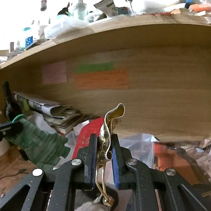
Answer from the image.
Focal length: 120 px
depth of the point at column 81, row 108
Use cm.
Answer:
49.2cm
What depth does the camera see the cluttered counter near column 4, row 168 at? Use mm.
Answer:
303mm
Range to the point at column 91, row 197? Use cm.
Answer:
17.7cm
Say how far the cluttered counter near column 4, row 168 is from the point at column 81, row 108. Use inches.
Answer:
15.6in
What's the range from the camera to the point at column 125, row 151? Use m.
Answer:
0.094m
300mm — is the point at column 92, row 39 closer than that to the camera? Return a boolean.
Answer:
True
